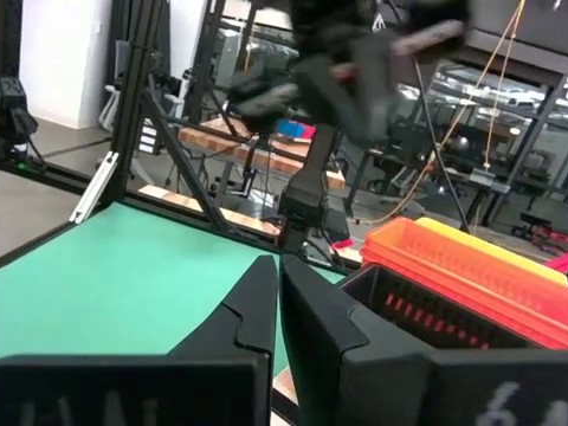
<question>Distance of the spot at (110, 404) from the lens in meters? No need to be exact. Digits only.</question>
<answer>0.03</answer>
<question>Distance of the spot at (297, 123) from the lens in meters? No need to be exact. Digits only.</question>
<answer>2.20</answer>
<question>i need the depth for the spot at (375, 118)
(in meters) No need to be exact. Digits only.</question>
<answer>0.26</answer>
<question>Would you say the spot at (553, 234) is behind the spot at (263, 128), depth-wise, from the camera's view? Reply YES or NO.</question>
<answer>YES</answer>
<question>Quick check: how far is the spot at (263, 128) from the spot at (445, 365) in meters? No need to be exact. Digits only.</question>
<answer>0.31</answer>
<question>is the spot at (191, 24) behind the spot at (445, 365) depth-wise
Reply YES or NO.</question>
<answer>YES</answer>
